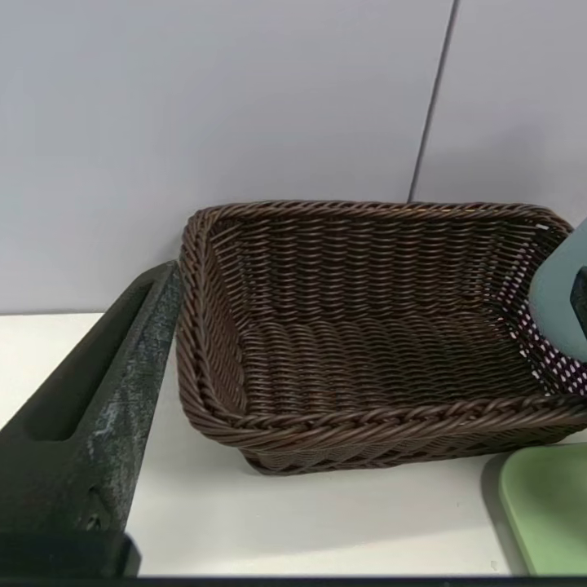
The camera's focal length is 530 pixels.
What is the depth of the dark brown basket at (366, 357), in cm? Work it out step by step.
Real size ≈ 18.6 cm
Opposite edges: (381, 203), (401, 463)
Size in the image = √((401 − 381)² + (463 − 203)²) = 261 px
Depth = focal length × real size / size in the image = 530 × 18.6 / 261 = 37.8 cm
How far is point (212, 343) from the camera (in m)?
0.31
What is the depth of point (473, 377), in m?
0.41
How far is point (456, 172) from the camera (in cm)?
39.8
